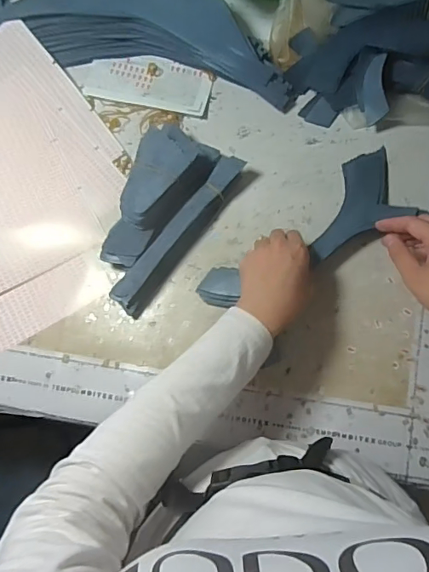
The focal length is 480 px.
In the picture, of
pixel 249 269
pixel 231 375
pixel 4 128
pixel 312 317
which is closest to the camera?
pixel 231 375

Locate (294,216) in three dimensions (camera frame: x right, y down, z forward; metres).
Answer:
(0.093, -0.078, 0.548)

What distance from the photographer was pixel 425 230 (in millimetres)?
416

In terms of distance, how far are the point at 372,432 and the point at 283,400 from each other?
0.099 m

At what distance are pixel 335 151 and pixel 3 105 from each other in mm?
391

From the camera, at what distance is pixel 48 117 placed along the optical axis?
590 mm

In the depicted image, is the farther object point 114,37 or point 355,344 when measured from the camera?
point 114,37

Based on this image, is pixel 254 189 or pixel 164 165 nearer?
pixel 164 165

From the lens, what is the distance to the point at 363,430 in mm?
488

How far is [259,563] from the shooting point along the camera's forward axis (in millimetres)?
220

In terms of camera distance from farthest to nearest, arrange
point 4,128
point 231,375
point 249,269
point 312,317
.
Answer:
point 4,128 → point 312,317 → point 249,269 → point 231,375

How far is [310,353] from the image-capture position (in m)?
0.512

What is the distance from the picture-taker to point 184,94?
1.921ft

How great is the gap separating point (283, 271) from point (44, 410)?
0.293 m

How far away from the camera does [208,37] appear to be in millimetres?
550

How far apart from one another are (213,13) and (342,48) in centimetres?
15.0

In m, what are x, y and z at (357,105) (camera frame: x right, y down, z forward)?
(0.169, -0.210, 0.557)

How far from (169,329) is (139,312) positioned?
0.039 metres

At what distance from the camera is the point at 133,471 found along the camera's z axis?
361 millimetres

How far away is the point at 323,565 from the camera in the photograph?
0.702ft

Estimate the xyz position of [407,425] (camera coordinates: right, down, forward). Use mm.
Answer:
(202, 146, 484)

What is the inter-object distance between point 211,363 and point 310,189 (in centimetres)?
25.8

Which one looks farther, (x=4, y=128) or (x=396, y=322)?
(x=4, y=128)
